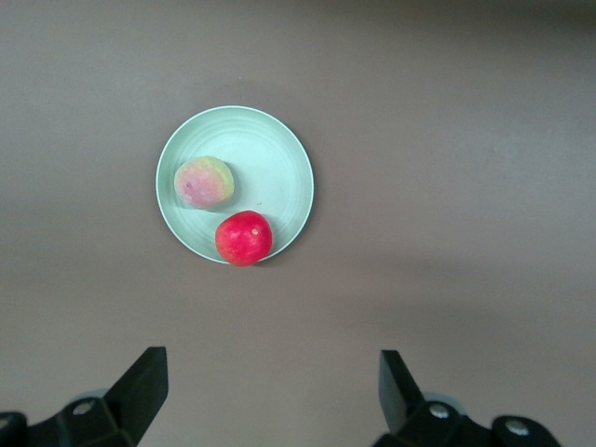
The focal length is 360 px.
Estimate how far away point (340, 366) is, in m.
0.58
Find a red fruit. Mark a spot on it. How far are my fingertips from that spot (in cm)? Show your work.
Where the fingertips would meet: at (276, 356), depth ≈ 16.4 cm
Red fruit: at (243, 237), depth ≈ 48.1 cm
Ahead = object depth − fingertip depth = 48.1 − 16.4 = 31.7 cm
Right of the fingertips ≈ -6.5 cm
Down from the fingertips ≈ -4.4 cm
Total distance = √(ahead² + right² + down²) = √(31.7² + (-6.5)² + (-4.4)²) = 32.7 cm
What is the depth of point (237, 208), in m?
0.54
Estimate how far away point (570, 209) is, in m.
0.54
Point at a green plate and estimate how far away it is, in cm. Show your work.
Location: (265, 157)
Edge pixels: (156, 192), (312, 174)
Span in pixels = √((312 − 156)² + (192 − 174)²) = 157 px
Real span ≈ 22.6 cm
Depth = focal length × real span ÷ span in pixels = 360 × 22.6 ÷ 157 = 51.8 cm
